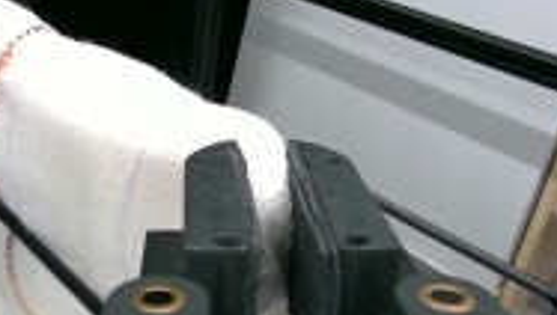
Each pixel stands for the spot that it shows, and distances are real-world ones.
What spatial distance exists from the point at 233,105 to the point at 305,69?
11.21 inches

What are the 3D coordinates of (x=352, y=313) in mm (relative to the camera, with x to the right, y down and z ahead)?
(9, 19, 79)

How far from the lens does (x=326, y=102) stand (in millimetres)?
1634

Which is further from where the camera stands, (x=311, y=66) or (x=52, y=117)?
(x=311, y=66)

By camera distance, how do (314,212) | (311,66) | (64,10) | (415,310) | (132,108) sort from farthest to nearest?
(311,66), (64,10), (132,108), (314,212), (415,310)

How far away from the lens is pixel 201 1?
1372mm

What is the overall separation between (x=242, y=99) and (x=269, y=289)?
1.730m

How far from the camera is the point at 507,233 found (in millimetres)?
1412

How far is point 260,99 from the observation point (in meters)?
1.773

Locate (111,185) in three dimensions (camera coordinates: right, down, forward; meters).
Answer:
(-0.039, 0.007, 0.148)

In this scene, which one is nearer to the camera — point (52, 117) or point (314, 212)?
point (314, 212)

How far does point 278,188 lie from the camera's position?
10.4 centimetres

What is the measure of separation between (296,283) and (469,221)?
1.429 metres

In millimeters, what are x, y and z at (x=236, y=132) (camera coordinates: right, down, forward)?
(-8, -5, 121)

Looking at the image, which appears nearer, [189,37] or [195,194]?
[195,194]

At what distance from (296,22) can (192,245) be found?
5.231 ft

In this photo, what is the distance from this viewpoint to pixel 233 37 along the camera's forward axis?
165.1 cm

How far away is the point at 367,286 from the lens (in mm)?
78

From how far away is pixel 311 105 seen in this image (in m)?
1.663

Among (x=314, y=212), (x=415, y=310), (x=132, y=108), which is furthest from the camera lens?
(x=132, y=108)

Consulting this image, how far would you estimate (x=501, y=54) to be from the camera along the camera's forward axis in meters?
0.989

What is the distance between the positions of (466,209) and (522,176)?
15.3cm

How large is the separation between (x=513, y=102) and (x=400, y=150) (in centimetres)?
28.7
